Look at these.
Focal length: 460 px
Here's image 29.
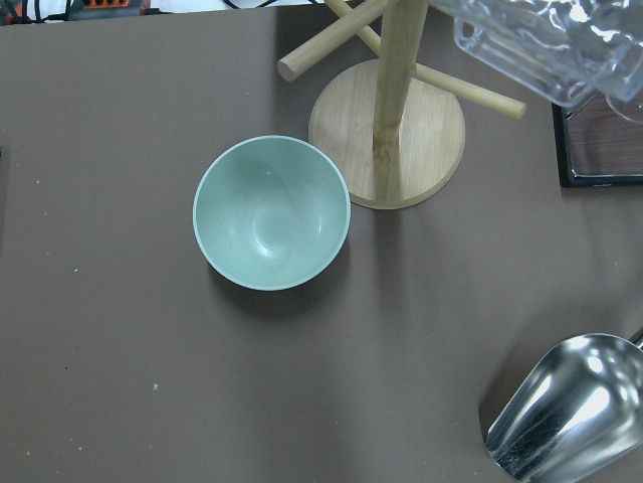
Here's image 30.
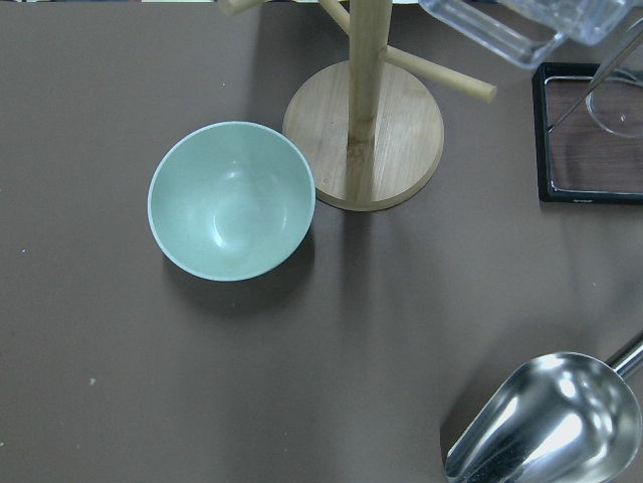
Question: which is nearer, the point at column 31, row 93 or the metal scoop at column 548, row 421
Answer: metal scoop at column 548, row 421

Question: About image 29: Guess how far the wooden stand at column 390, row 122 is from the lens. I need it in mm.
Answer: 402

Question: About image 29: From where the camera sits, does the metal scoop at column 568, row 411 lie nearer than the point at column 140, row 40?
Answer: Yes.

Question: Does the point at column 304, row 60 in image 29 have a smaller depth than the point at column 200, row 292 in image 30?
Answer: Yes.

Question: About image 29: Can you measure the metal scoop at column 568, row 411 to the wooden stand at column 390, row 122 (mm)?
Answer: 288

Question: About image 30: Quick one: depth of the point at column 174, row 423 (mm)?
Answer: 388

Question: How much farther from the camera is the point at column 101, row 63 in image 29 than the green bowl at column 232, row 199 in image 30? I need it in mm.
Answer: 72

